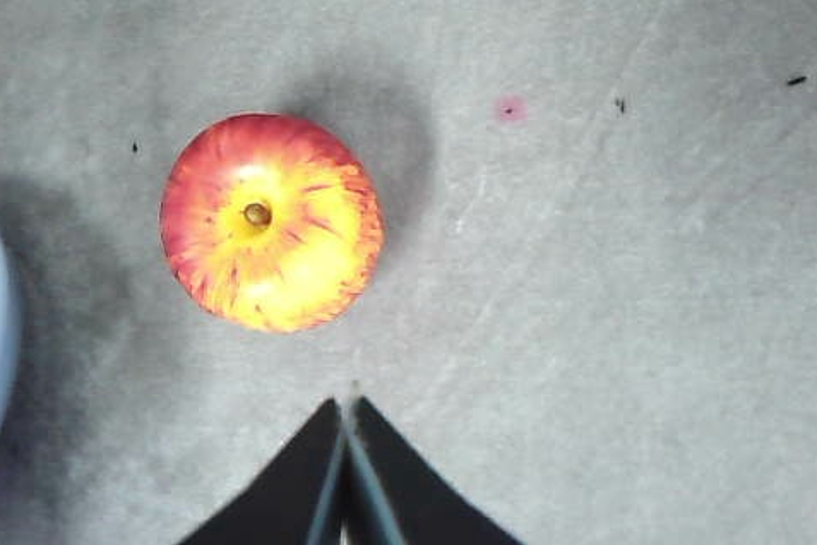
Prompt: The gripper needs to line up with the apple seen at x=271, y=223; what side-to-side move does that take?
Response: Roughly 2.5 cm left.

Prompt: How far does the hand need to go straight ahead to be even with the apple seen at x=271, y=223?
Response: 12.2 cm along the approach axis.

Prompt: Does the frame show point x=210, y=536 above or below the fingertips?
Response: In the frame, point x=210, y=536 is below the fingertips.

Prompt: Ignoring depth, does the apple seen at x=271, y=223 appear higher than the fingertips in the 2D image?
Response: Yes.

